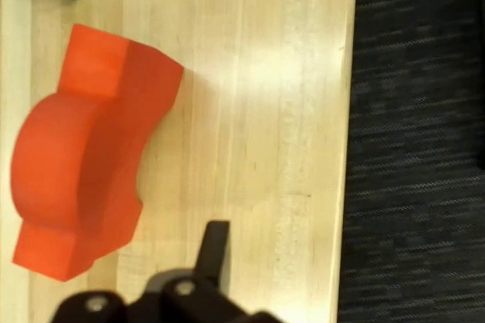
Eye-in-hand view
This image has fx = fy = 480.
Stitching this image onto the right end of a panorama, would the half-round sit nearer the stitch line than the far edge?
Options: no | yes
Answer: yes
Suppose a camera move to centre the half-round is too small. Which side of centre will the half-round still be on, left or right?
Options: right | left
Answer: left
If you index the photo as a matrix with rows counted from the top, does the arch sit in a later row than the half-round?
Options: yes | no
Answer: no
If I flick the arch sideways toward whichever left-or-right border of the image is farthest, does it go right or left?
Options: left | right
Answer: right
